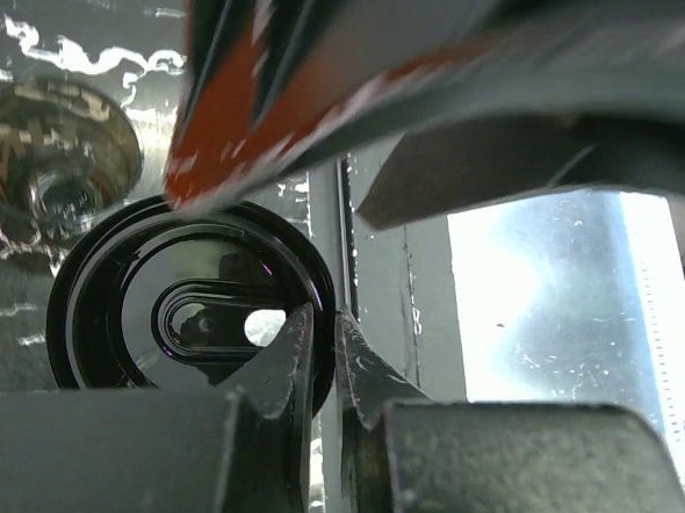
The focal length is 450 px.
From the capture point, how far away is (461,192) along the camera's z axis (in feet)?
0.524

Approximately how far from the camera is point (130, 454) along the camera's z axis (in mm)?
31

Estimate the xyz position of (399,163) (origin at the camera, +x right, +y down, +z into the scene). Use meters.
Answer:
(0.022, -0.036, 0.174)

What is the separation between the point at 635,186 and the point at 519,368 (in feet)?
1.338

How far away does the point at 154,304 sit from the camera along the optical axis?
0.150 metres

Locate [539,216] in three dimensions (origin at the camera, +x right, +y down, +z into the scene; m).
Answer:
(0.245, -0.050, 0.569)

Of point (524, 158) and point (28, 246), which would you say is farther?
point (28, 246)

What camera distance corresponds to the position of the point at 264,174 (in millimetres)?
88

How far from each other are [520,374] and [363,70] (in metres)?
0.492

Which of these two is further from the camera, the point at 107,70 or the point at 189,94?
the point at 107,70

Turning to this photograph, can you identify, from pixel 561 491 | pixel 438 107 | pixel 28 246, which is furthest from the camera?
pixel 28 246

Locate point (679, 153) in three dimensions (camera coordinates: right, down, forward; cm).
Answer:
(9.2, -2.8, 12.5)

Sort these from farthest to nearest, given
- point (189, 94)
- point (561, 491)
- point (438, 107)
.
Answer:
point (189, 94) > point (438, 107) > point (561, 491)

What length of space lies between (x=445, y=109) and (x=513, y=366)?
18.95 inches

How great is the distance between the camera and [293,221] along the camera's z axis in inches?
16.16

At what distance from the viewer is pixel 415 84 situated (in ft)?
0.206

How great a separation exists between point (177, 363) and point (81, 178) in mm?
249

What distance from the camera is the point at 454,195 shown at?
16.1 centimetres

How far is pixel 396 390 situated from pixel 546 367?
1.631 feet

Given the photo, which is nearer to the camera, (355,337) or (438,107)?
(438,107)

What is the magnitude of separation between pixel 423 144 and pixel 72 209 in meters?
0.279

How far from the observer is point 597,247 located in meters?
0.611

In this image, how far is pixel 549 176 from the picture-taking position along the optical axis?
5.63 inches
